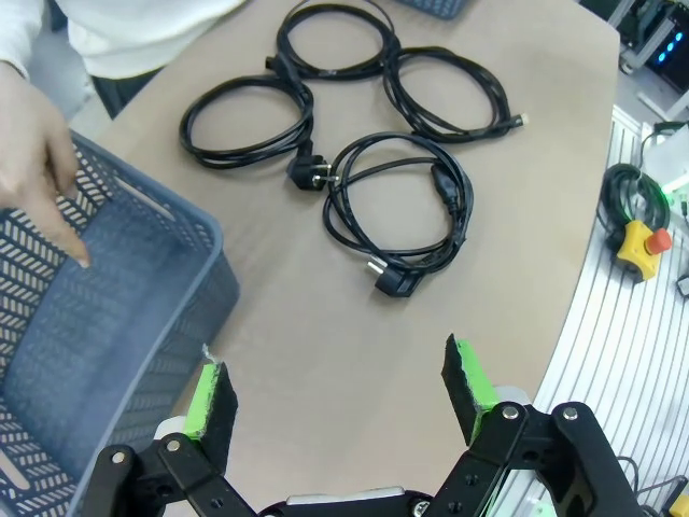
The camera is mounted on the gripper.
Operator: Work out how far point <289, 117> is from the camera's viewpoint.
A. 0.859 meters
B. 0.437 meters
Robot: B
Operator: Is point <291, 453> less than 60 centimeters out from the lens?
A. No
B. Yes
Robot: B
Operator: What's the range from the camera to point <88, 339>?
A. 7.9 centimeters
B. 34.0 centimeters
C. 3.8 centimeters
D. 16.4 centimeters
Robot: B
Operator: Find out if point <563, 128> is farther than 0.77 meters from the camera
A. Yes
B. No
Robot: B
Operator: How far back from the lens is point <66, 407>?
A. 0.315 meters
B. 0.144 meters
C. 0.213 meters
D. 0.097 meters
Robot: A
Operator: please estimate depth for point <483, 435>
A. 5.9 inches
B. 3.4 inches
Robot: B
